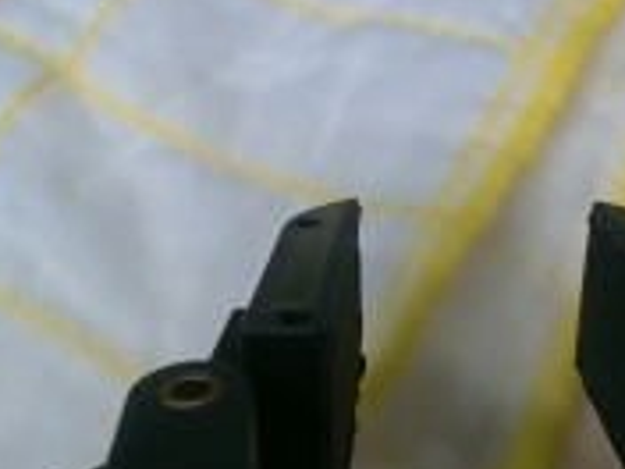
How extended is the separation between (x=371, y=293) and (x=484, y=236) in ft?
0.082

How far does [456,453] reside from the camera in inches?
4.93

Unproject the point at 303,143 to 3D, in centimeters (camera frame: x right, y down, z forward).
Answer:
(-0.1, -1.9, 16.5)

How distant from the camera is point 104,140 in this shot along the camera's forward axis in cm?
17.1

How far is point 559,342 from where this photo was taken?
134 millimetres

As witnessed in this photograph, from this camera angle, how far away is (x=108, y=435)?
0.134m

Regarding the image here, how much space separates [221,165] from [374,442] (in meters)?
0.067

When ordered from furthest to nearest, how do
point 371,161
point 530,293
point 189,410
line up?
point 371,161, point 530,293, point 189,410

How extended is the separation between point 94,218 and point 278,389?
97 millimetres

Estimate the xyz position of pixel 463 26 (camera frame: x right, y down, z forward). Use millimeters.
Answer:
(35, -48, 176)

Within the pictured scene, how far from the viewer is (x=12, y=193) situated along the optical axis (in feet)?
0.546

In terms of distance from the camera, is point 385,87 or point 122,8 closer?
point 385,87

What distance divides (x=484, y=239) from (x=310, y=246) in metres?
0.065

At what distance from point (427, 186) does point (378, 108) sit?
24mm

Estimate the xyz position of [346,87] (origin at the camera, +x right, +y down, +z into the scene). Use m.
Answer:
(0.008, -0.033, 0.172)

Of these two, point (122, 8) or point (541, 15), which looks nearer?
point (541, 15)

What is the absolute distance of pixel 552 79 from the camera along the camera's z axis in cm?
16.2

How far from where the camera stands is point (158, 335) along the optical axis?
0.144 m

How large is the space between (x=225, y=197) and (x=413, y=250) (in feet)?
0.132

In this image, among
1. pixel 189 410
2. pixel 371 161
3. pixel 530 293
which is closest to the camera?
pixel 189 410

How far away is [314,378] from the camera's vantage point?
7.4 centimetres

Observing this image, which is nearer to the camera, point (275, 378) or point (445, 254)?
point (275, 378)

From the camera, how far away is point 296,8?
0.617ft
